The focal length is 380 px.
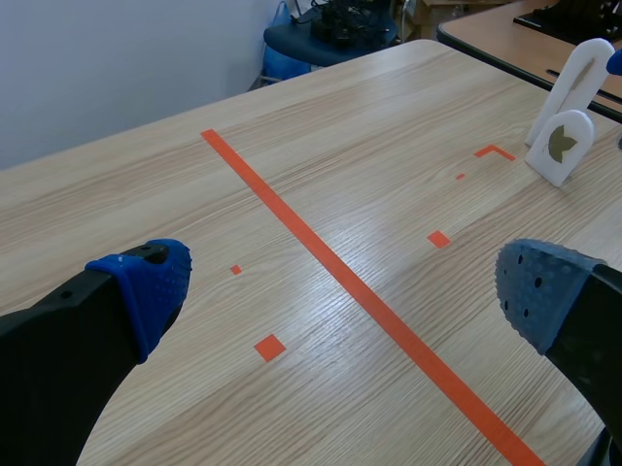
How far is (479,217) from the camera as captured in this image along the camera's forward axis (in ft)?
1.442

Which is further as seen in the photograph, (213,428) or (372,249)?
(372,249)

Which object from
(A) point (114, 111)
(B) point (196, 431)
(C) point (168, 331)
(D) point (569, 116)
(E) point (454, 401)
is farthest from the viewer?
(A) point (114, 111)

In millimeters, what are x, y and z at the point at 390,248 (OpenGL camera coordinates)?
(80, -8, -403)

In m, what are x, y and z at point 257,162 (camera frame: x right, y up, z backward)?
(-0.073, 0.100, -0.488)

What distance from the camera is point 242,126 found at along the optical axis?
21.23 inches

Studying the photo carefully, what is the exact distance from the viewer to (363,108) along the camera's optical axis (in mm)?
585

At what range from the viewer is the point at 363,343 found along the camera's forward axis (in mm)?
331

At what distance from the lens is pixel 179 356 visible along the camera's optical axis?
31.6 centimetres

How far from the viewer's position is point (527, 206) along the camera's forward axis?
45.5cm

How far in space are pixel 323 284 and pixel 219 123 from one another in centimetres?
30.7

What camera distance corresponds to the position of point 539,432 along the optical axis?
0.944 feet

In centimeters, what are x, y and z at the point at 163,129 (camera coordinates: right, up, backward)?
(-20.9, 15.5, -52.8)

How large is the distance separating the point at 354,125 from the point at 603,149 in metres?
0.359

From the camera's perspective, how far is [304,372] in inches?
12.29

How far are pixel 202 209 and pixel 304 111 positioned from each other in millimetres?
241

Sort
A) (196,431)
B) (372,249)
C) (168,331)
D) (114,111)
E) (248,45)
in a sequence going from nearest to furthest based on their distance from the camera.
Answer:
(196,431) → (168,331) → (372,249) → (114,111) → (248,45)

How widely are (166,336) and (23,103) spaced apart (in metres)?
0.738

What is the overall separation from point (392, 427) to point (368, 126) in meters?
0.406

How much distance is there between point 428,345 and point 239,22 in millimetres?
1623

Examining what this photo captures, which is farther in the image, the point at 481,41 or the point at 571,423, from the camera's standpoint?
the point at 481,41

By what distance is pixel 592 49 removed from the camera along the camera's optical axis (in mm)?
427

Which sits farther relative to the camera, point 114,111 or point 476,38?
point 114,111
